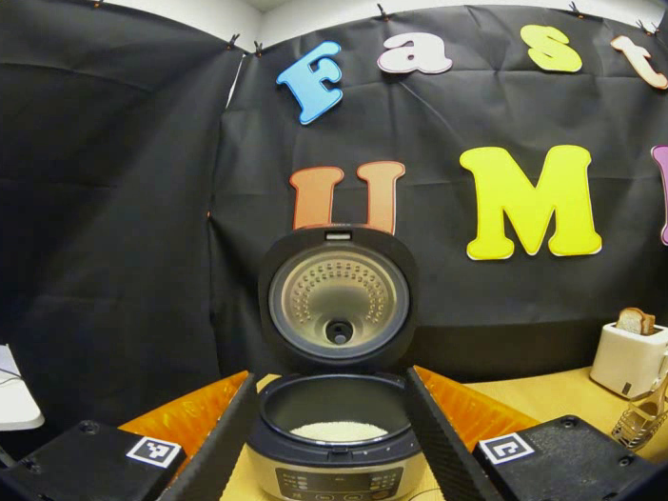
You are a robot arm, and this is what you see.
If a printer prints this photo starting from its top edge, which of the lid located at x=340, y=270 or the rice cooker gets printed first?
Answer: The lid.
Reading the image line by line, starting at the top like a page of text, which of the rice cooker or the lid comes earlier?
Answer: The lid.
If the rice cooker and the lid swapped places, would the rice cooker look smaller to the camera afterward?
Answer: Yes.
